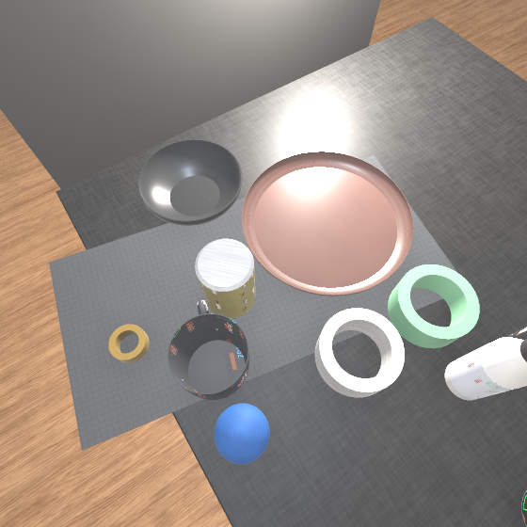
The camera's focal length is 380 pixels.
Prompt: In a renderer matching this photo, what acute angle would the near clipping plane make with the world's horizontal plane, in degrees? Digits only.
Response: 27

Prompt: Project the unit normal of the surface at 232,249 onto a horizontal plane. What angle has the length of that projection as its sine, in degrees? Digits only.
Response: 0

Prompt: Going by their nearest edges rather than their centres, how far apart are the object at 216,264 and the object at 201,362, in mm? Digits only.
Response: 6

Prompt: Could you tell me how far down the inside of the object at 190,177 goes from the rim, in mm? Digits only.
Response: 46

